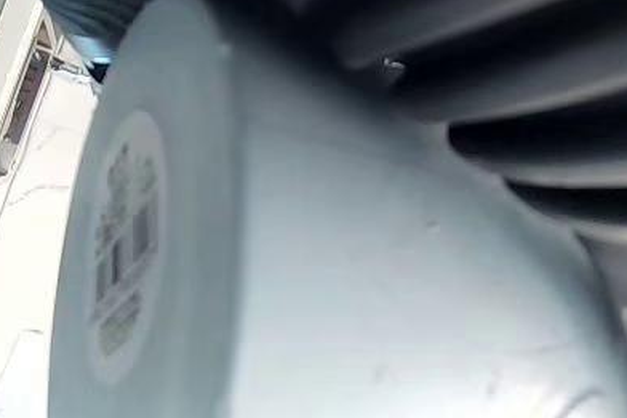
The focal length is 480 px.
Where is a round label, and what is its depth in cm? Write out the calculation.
Position in the image: (128, 218)
Endpoints: (116, 382), (139, 111)
Size in pixels = sqrt((139 - 116)^2 + (382 - 111)^2) = 272 px
Real size: about 4.1 cm
Distance = focal length * real size / size in pixels = 480 * 4.1 / 272 = 7.2 cm
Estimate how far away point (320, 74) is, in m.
0.067
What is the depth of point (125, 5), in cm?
8.4
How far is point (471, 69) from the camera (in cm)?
6.2
